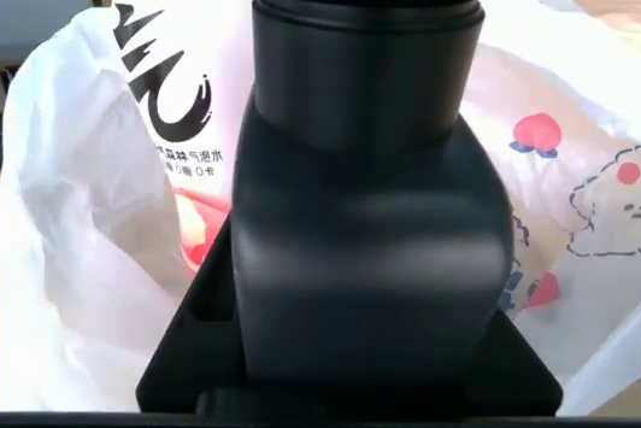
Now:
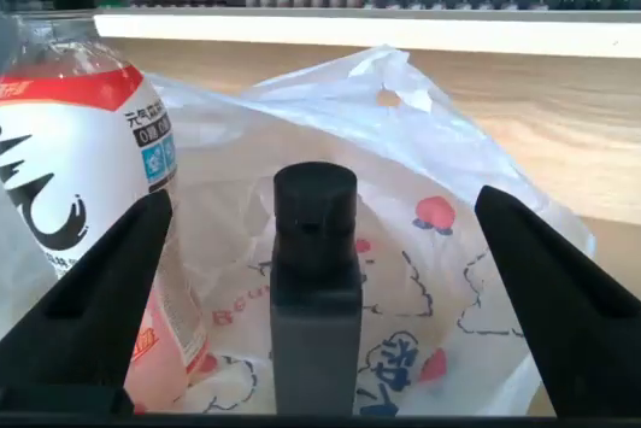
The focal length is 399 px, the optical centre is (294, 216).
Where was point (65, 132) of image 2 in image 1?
[197, 5]
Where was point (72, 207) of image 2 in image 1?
[199, 90]
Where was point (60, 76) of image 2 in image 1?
out of view
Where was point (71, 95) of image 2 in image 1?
out of view
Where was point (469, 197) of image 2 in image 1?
[589, 106]
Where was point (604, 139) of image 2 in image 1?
out of view
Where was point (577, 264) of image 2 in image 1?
on the gripper
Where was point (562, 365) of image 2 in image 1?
on the gripper
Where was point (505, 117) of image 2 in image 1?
hidden
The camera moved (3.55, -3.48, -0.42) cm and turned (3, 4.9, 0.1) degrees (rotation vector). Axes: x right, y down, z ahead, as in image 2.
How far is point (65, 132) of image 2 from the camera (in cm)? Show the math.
Match in image 1: (197, 5)
Lens distortion: small
With the camera's turn undone = (197, 5) rotated by (-3, -4.9, -0.1) degrees = (163, 26)
Shift in y = 26 − 132 = -106 px
Pixels from centre = 26 − 216 = -190 px
Depth = (focal length × move down − pixels from centre × move ahead) / shift = (399 × (-3.48) − (-190) × (-0.42)) / (-106) = (-1388.52 − 79.8) / (-106) = -1468.32 / (-106) = 13.9 cm
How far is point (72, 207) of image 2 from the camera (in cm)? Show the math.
Match in image 1: (199, 90)
Lens distortion: small
With the camera's turn undone = (199, 90) rotated by (-3, -4.9, -0.1) degrees = (164, 110)
Shift in y = 110 − 207 = -97 px
Pixels from centre = 110 − 216 = -106 px
Depth = (focal length × move down − pixels from centre × move ahead) / shift = (399 × (-3.48) − (-106) × (-0.42)) / (-97) = (-1388.52 − 44.52) / (-97) = -1433.04 / (-97) = 14.8 cm
